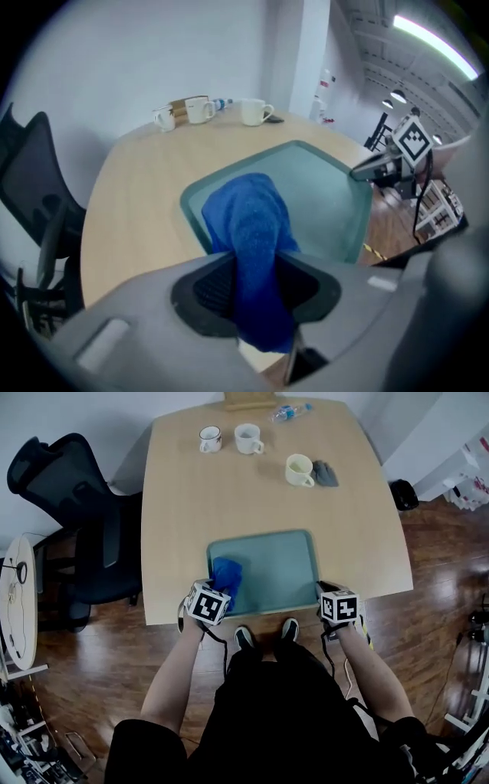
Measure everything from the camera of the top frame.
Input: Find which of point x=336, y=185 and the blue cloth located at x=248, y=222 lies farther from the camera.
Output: Point x=336, y=185.
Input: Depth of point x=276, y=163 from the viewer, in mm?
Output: 235 mm.
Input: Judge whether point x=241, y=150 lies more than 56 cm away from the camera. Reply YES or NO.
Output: NO.
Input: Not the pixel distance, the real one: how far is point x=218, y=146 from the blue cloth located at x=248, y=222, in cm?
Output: 24.0 cm.
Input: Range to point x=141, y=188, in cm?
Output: 17.6 cm.
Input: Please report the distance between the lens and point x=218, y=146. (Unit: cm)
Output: 27.5 cm.
